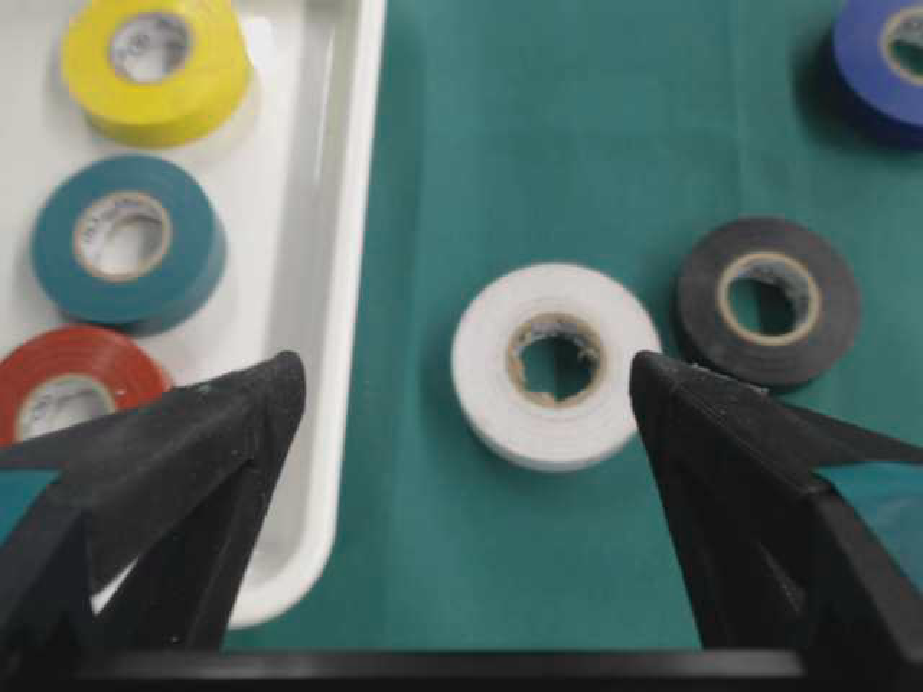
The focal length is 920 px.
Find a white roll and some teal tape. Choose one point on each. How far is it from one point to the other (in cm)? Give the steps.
White roll: at (542, 302), depth: about 34.1 cm
Teal tape: at (110, 193), depth: about 35.6 cm
Difference in the image plane: about 17.2 cm
Depth difference = 35.6 - 34.1 = 1.5 cm
Straight-line distance = sqrt(difference in the image plane^2 + depth difference^2) = sqrt(17.2^2 + 1.5^2) = 17.3 cm
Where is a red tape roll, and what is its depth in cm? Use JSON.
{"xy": [94, 364], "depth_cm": 33.5}
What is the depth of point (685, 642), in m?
0.319
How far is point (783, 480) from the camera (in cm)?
10.4
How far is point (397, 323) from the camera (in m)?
0.360
